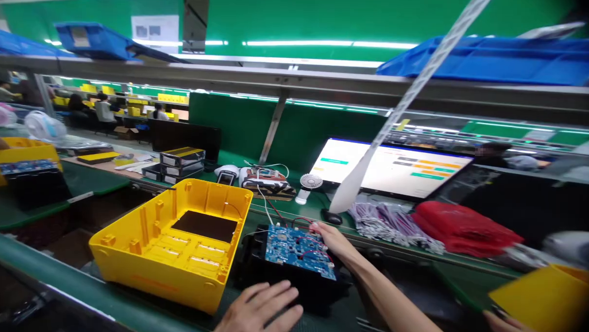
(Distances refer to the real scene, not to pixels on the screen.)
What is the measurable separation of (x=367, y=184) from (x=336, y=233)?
0.60 m

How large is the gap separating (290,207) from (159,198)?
0.64 metres

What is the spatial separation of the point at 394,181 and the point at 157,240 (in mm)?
1019

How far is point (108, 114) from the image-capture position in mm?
2163

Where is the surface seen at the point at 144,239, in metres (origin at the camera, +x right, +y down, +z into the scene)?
(-0.374, 0.258, 0.292)

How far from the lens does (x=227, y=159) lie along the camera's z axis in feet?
3.38

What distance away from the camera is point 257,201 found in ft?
2.25

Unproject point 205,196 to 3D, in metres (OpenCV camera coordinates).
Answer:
(-0.301, 0.145, 0.471)

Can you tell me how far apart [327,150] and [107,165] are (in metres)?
1.14

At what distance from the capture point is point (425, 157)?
34.80 inches

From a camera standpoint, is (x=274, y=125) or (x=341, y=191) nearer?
(x=341, y=191)

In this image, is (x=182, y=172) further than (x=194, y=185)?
Yes

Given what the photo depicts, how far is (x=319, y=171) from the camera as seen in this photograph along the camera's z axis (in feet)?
2.89

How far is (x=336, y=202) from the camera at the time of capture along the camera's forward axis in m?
0.49

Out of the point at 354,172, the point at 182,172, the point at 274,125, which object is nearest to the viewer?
the point at 354,172

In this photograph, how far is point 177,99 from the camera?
3228 mm

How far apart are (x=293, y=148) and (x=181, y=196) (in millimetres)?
847

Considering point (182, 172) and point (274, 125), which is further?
point (274, 125)

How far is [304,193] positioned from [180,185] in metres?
0.56

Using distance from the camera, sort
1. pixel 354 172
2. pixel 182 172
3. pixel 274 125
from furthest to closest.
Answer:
pixel 274 125 → pixel 182 172 → pixel 354 172

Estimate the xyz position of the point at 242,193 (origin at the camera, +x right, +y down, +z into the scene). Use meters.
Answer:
(-0.161, 0.120, 0.472)

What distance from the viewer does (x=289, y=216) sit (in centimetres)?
67.2

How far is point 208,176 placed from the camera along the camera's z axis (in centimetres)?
87.3
